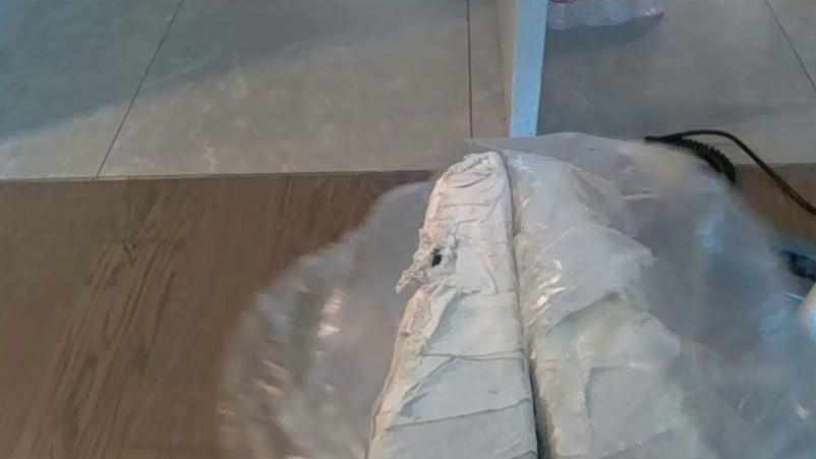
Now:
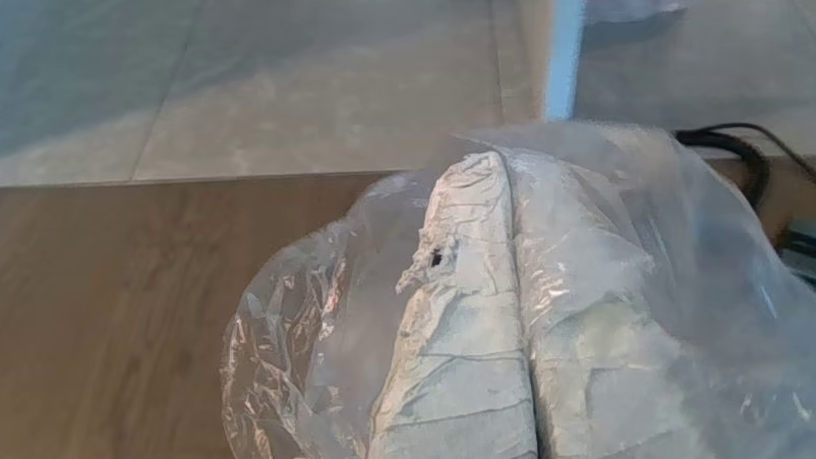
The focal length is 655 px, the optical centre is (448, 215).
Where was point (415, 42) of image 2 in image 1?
[391, 42]
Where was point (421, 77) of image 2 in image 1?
[395, 78]
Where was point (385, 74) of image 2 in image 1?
[359, 74]
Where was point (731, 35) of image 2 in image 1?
[707, 41]
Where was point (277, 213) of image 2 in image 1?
[243, 211]
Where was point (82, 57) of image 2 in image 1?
[59, 51]
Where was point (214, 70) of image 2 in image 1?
[189, 67]
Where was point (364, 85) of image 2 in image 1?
[338, 85]
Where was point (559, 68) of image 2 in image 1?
[524, 72]
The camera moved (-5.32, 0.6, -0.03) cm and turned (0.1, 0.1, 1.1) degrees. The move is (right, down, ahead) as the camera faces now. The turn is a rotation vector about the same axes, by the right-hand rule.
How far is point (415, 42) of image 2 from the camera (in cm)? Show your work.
In image 1: (391, 42)
Lens distortion: small
Without the rotation = (391, 42) rotated by (-0.1, -0.1, -1.1) degrees = (387, 44)
Parallax in x = 387 − 415 = -28 px
Pixels from centre = 387 − 448 = -61 px
Depth = (focal length × move right − pixels from centre × move ahead) ÷ parallax = (655 × (-5.32) − (-61) × (-0.03)) ÷ (-28) = (-3484.6 − 1.83) ÷ (-28) = -3486.43 ÷ (-28) = 124.5 cm
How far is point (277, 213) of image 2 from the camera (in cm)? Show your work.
In image 1: (243, 211)
Lens distortion: small
Without the rotation = (243, 211) rotated by (-0.1, -0.1, -1.1) degrees = (242, 216)
Parallax in x = 242 − 277 = -35 px
Pixels from centre = 242 − 448 = -206 px
Depth = (focal length × move right − pixels from centre × move ahead) ÷ parallax = (655 × (-5.32) − (-206) × (-0.03)) ÷ (-35) = (-3484.6 − 6.18) ÷ (-35) = -3490.78 ÷ (-35) = 99.7 cm
